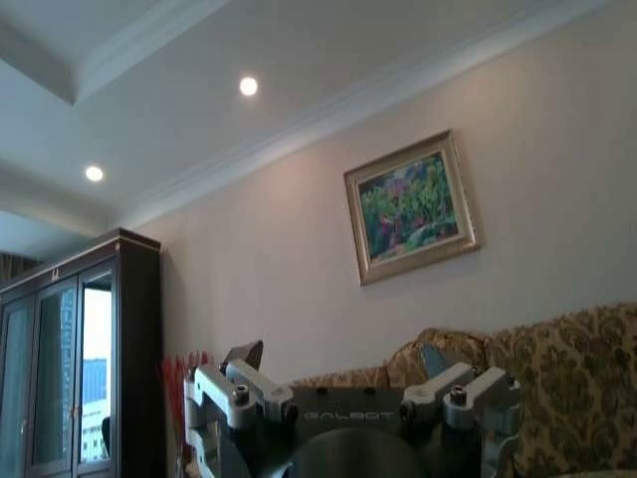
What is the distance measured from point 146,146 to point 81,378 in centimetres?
142.7

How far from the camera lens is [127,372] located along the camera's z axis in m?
2.36

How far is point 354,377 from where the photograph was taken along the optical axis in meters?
1.87

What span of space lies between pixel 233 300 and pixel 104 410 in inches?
42.84

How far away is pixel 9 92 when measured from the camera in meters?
1.88

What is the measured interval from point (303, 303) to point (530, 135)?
66.70 inches

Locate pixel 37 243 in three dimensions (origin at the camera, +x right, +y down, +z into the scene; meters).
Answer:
(-2.678, -0.010, 2.997)

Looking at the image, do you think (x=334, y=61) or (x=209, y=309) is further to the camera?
(x=209, y=309)

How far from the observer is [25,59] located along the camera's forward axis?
71.20 inches

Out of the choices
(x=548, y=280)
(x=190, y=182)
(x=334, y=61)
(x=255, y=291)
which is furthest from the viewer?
(x=190, y=182)

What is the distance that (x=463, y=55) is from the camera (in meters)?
2.22

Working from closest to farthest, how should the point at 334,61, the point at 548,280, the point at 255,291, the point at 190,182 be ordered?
the point at 548,280 < the point at 334,61 < the point at 255,291 < the point at 190,182

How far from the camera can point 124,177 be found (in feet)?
9.21

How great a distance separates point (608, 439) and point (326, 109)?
2162mm

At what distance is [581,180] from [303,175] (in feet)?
5.89

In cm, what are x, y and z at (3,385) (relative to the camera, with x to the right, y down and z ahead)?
(-278.0, 91.9, 279.3)

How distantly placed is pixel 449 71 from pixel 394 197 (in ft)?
2.53

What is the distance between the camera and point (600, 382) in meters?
1.43

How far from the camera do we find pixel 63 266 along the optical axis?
2.69 metres

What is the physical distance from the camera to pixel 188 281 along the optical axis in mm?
2759

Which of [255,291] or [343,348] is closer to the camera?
[343,348]

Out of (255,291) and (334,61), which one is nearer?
(334,61)

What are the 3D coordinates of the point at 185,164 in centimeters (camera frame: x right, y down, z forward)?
(-120.7, -52.8, 283.3)
